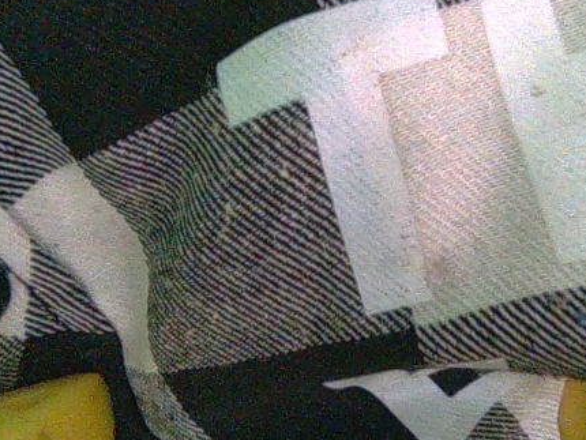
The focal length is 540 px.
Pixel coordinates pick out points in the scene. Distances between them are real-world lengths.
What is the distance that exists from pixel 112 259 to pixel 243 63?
3.8 cm

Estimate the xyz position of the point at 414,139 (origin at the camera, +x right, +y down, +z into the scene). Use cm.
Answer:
(1.8, -1.2, 7.7)

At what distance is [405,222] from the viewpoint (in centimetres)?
7.8

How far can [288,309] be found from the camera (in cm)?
8.2

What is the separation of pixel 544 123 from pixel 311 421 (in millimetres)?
60

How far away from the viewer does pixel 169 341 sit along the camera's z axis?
8.8 centimetres

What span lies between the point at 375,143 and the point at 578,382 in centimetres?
5.1

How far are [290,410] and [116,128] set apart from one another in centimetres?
5.3

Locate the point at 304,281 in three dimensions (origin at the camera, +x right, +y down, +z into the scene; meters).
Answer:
(0.002, 0.009, 0.081)

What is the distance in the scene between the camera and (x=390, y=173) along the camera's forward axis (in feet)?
0.254

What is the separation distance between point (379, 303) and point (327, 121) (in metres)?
0.028

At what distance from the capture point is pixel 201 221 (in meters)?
0.082

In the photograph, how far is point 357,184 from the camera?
0.077 metres

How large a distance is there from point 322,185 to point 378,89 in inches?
0.63

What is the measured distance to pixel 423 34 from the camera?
3.00 inches

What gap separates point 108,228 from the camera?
3.45 inches

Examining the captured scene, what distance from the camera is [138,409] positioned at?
0.314ft

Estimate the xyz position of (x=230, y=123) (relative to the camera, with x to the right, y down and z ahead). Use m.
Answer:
(-0.009, -0.014, 0.078)
